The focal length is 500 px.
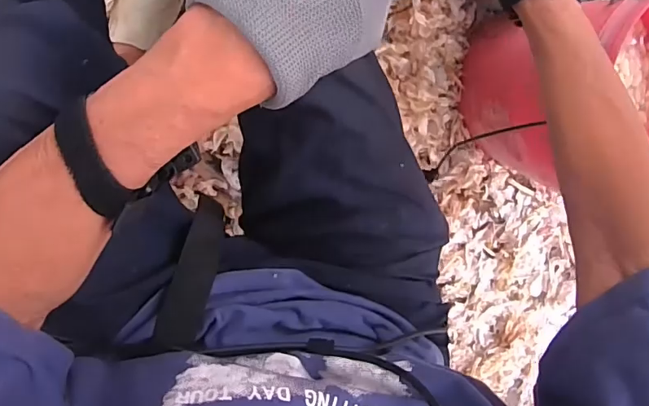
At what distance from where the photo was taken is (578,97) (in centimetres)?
32.0

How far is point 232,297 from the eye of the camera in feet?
1.27

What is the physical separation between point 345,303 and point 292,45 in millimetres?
247

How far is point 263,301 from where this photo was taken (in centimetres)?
39.3

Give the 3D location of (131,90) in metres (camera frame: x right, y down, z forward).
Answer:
(-0.095, -0.054, 0.229)

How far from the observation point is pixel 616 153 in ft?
0.97

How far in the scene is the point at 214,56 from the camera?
0.22m

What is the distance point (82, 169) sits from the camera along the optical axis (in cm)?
22.5

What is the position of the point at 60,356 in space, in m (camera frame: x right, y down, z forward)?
(-0.148, 0.096, 0.255)

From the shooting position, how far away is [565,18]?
323mm

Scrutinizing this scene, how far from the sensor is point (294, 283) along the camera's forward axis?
1.363 feet

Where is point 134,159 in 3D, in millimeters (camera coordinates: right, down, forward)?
(-92, -20, 232)

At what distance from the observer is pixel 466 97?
777 millimetres

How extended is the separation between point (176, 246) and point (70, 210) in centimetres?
17.6
